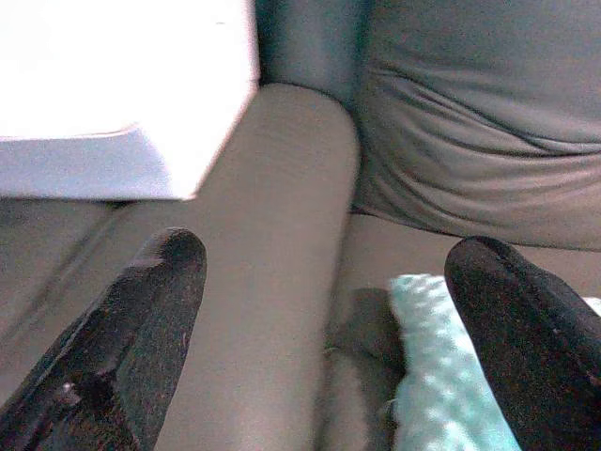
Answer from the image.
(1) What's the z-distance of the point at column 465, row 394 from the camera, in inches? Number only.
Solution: 11.8
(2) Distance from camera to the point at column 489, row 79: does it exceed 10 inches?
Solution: yep
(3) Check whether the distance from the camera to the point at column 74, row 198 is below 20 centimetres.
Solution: nope
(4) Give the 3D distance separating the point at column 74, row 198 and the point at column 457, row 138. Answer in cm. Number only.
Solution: 48.6
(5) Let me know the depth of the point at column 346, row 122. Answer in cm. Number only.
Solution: 60.2
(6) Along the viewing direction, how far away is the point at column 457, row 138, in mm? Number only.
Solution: 533
